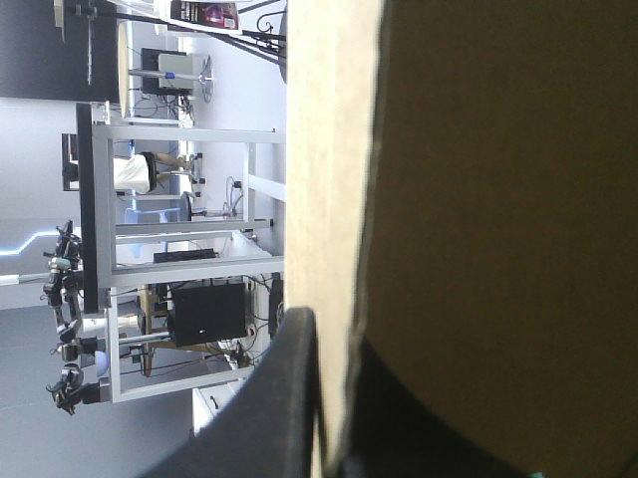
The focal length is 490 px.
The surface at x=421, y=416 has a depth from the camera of 2.9 inches.
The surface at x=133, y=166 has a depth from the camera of 31.6 inches.
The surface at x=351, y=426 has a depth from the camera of 2.8 inches.
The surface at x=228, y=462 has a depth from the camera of 2.4 inches.
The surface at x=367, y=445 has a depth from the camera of 2.5 inches.
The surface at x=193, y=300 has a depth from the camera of 27.9 inches.
